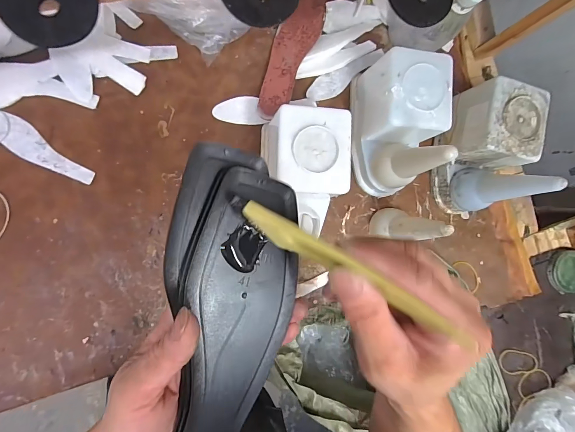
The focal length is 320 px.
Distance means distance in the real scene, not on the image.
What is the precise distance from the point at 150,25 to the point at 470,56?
0.568m

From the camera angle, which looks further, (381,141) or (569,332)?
(569,332)

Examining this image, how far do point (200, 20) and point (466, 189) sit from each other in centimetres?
49.6

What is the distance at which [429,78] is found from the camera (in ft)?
1.512

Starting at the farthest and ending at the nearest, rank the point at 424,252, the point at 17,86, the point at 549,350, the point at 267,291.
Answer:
the point at 549,350
the point at 17,86
the point at 267,291
the point at 424,252

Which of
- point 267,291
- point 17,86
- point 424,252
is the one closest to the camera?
point 424,252

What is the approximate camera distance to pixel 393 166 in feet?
1.601

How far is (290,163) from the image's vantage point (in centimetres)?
41.7

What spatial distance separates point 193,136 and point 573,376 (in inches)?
31.48

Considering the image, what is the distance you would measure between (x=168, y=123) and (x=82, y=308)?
0.305 metres

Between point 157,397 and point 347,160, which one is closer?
point 157,397

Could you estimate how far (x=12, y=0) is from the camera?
0.148 m

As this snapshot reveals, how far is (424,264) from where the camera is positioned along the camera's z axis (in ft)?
0.530

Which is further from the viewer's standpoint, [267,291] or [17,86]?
[17,86]

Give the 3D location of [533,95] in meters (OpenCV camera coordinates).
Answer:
(0.368, -0.182, 0.510)

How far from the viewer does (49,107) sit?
442mm

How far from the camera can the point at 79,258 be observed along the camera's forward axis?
0.458m

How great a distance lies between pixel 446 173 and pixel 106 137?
1.807 feet

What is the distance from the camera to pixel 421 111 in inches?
17.95

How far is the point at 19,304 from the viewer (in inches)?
17.06

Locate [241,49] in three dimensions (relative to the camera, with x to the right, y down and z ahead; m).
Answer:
(-0.077, -0.270, 0.515)

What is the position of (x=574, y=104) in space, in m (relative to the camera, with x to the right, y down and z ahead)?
(0.744, -0.292, 0.890)

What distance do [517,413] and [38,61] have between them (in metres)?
0.960
